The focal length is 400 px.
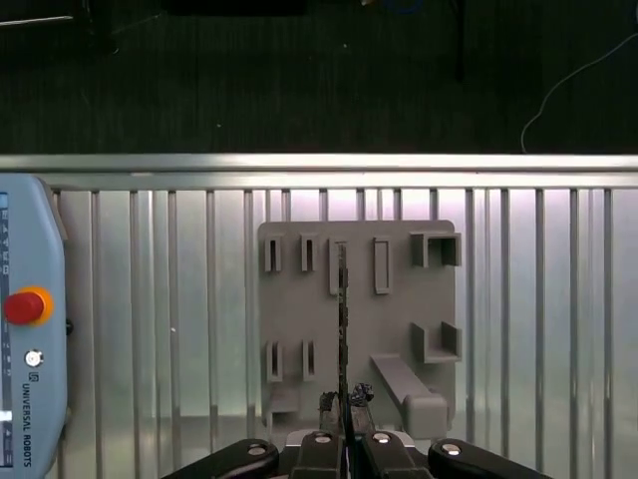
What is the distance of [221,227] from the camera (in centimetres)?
41.3

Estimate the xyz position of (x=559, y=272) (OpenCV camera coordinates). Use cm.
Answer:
(26.7, 3.1, 43.2)

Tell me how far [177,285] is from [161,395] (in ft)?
0.383

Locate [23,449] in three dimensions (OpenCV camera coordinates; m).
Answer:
(-0.277, 0.192, 0.368)

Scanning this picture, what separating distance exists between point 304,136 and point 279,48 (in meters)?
0.289

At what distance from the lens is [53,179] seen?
1.324 ft

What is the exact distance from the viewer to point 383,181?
42.1 centimetres

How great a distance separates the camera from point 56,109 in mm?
1208

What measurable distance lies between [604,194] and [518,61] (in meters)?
1.086

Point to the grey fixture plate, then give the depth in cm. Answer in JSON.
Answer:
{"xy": [399, 298], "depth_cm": 41.5}

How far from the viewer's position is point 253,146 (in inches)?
48.80

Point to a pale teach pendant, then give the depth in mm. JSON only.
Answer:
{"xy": [31, 328], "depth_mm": 363}

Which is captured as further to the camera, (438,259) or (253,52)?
(253,52)

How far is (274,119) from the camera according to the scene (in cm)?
124.3

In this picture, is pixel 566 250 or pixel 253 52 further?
pixel 253 52

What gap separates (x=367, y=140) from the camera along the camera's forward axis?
49.77 inches

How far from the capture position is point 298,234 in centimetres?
40.9

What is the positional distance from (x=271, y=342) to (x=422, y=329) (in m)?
0.150
